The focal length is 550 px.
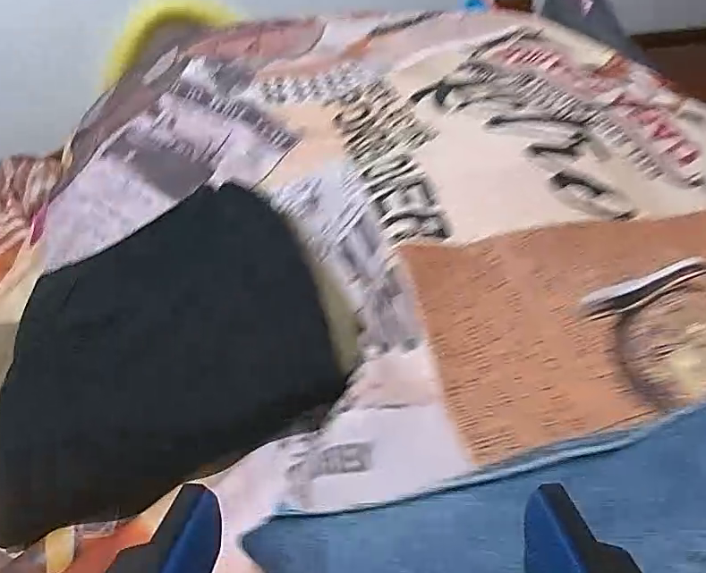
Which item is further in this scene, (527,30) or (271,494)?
(527,30)

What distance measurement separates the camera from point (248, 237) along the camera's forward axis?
14.30 inches

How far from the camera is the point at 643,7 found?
65.72 inches

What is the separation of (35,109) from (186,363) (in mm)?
1381

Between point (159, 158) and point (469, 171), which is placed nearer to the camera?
point (469, 171)

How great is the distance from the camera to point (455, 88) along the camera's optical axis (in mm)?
516

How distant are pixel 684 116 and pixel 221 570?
51.9 cm

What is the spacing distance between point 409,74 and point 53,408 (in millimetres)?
478

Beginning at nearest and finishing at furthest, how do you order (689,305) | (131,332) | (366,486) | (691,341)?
1. (366,486)
2. (691,341)
3. (689,305)
4. (131,332)

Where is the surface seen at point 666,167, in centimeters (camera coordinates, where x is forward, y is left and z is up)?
(39.1, -25.3, 10.4)

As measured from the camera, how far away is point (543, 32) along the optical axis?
568mm

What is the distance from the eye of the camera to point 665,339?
27.0cm

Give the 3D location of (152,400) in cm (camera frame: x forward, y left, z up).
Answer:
(29.5, 11.5, -6.3)

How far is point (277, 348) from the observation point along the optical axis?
29.7cm

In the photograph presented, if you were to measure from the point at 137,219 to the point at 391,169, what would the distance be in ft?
0.864

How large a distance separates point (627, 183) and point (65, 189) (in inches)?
23.62

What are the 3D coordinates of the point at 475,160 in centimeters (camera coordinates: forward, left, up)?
(38.7, -8.8, 9.3)

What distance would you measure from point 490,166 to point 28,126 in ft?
4.677

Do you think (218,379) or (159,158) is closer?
(218,379)

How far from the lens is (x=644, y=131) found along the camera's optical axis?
414mm

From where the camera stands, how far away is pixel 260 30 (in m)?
0.696

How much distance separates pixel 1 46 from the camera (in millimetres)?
1144

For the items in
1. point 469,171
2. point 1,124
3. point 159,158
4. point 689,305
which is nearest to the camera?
point 689,305
